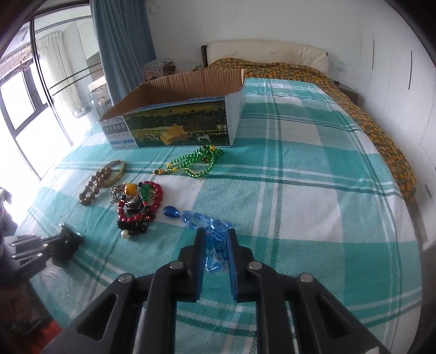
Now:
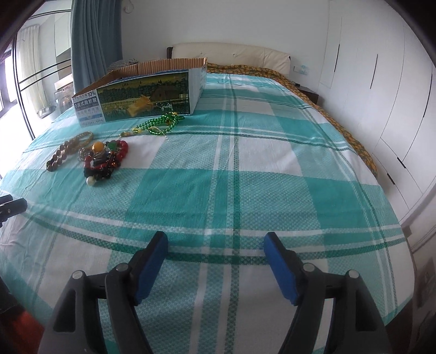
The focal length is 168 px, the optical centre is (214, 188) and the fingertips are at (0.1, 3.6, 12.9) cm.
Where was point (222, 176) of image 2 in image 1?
[260, 246]
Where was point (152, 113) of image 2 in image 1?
[187, 143]
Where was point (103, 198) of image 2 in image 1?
[139, 257]
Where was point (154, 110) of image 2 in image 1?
[190, 141]
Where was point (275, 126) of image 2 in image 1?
[322, 164]
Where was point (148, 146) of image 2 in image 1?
[184, 194]
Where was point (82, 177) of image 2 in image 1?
[117, 225]
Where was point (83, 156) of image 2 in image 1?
[116, 197]
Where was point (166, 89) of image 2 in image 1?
[200, 119]
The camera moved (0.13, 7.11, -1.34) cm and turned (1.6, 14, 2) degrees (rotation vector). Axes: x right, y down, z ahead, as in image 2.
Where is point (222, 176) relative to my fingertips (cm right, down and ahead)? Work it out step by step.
Match in image 1: (260, 246)
Lens distortion: small
Without the rotation = (260, 246) rotated by (-1.6, -14, -2) degrees = (220, 248)
Shift in y = 248 - 176 = 72 px
Pixels from centre = 248 - 188 = 60 px
Depth = (focal length * move down - pixels from centre * move ahead) / shift = (168 * 7.11 - 60 * (-1.34)) / 72 = (1194.48 - (-80.4)) / 72 = 1274.88 / 72 = 17.7 cm
Right of the camera = (x - centre x) * depth / focal length = (222 - 214) * 17.7 / 168 = 0.8 cm
Down from the camera = (y - centre y) * depth / focal length = (176 - 188) * 17.7 / 168 = -1.3 cm
Offset = (right, down, depth) - fingertips = (0.8, -1.3, 17.7) - (0.1, 3.6, 12.9) = (0.7, -4.9, 4.8) cm
Between the fingers? no
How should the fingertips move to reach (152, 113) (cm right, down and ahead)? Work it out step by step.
Match in image 1: (187, 143)
Lens distortion: too large to triangulate
Estimated depth ~ 27.0 cm
Right of the camera ~ -11.5 cm
Down from the camera ~ -13.6 cm
Offset = (right, down, depth) - fingertips = (-11.5, -13.6, 27.0) - (0.1, 3.6, 12.9) = (-11.6, -17.2, 14.1) cm
Between the fingers? no
